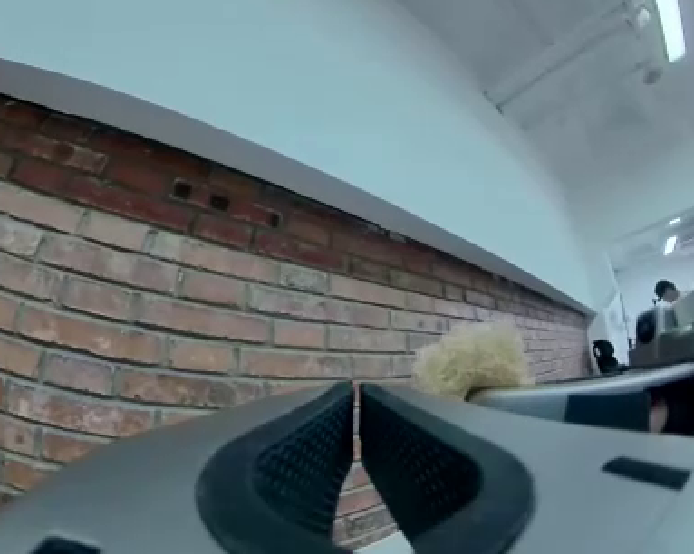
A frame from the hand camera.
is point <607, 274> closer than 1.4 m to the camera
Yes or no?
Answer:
No
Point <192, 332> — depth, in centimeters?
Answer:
Roughly 43.8 cm.
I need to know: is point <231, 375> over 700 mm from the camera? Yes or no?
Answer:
No
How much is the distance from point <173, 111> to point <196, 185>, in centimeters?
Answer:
It comes to 16.2 cm.
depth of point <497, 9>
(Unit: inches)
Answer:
Point <497, 9> sits about 49.2 in away.
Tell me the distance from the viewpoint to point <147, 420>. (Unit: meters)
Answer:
That's 0.358 m.
